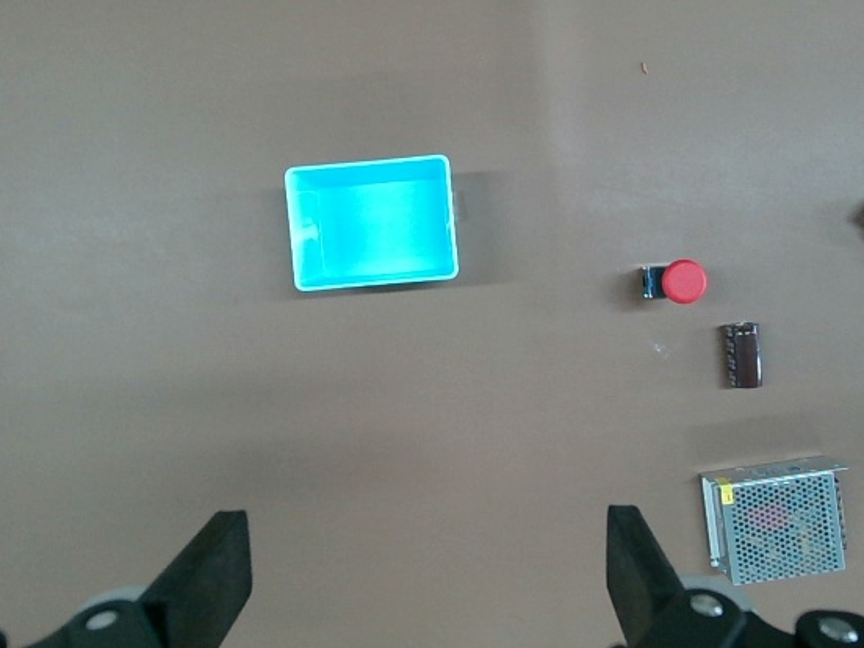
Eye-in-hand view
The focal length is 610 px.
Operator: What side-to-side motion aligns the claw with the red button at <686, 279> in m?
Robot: 0.200 metres to the right or so.
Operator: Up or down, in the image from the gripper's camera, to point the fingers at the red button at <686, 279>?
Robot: It's up.
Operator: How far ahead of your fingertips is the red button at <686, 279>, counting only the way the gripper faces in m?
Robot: Close to 0.374 metres.
